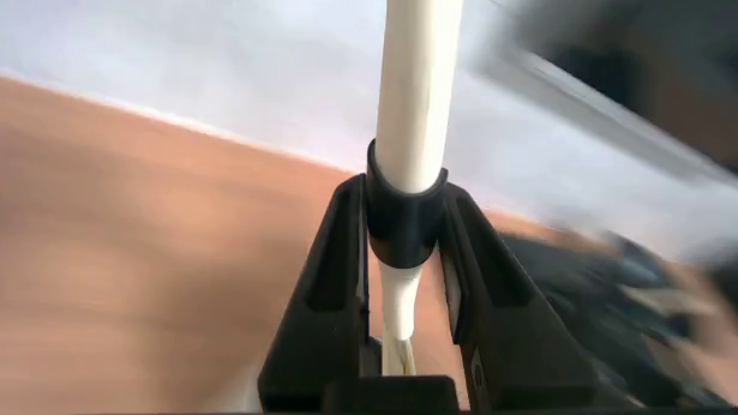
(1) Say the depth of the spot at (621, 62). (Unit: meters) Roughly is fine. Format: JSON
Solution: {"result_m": 0.57}
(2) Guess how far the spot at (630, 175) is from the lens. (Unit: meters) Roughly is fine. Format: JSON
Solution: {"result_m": 0.98}
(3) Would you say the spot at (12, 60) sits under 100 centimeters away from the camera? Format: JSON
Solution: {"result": true}
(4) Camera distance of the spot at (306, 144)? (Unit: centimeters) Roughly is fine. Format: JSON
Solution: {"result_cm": 71}
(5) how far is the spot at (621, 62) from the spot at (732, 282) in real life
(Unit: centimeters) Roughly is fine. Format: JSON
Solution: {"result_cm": 139}
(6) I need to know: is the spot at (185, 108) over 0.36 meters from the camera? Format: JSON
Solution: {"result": true}
